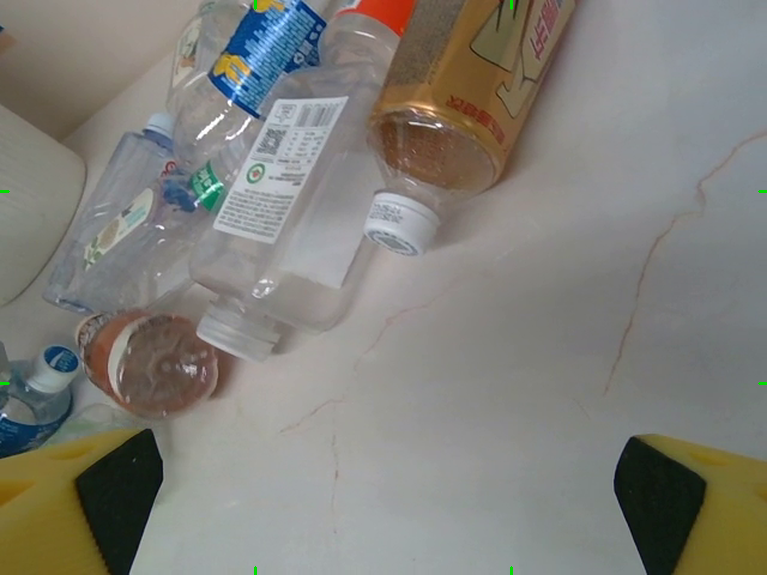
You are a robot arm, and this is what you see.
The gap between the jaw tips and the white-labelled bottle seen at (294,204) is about 155 millimeters.
